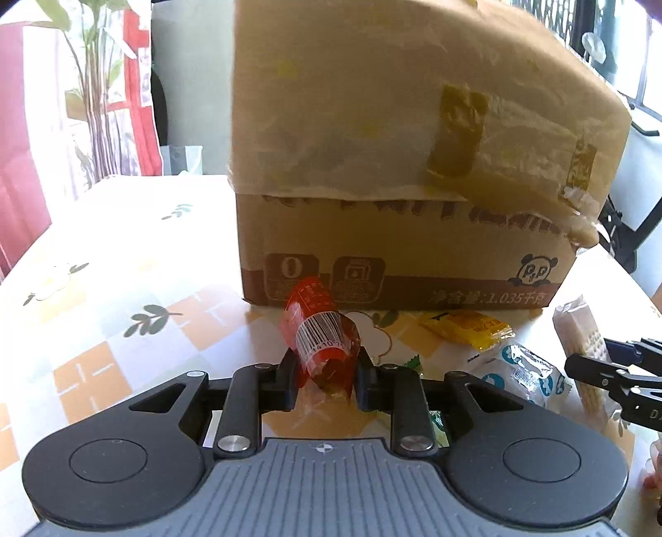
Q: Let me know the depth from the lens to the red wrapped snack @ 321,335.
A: The red wrapped snack @ 321,335 appears at a camera distance of 5.0 in.
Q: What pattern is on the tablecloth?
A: Leaf sprigs and orange and white squares
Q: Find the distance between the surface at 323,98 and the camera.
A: Relative to the camera, the surface at 323,98 sits at a depth of 5.2 in.
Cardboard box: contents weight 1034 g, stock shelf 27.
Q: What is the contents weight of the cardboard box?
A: The cardboard box's contents weigh 1034 g.
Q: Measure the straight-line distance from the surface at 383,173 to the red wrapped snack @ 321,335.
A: The vector from the surface at 383,173 to the red wrapped snack @ 321,335 has a length of 3.6 in.
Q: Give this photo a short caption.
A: Gripper reaching for a wrapped snack
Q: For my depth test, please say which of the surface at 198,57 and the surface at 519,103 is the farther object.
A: Measured from the camera, the farther of the surface at 198,57 and the surface at 519,103 is the surface at 198,57.
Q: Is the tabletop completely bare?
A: No, it isn't.
